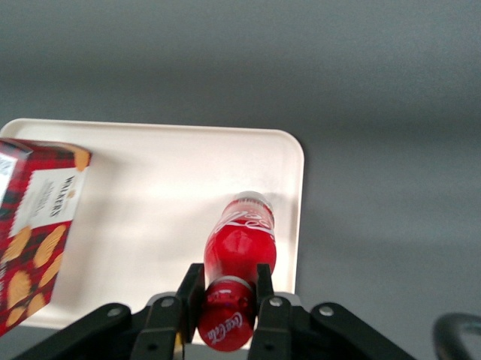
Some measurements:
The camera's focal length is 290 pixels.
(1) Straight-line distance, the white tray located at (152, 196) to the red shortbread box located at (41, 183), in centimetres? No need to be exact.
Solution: Around 12 centimeters.
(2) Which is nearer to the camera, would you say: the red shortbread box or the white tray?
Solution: Looks like the red shortbread box.
